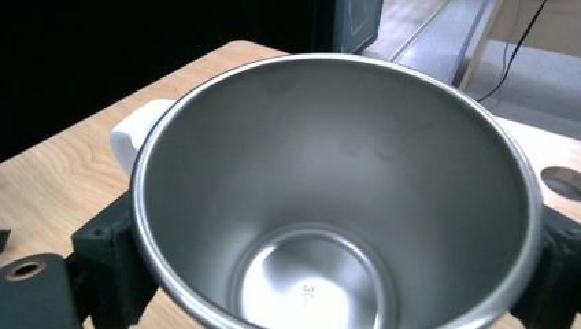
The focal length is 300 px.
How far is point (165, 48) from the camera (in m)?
1.179
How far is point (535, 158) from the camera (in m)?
0.338
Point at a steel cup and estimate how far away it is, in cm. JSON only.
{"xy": [336, 199], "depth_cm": 12.4}
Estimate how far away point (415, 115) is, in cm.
9.4
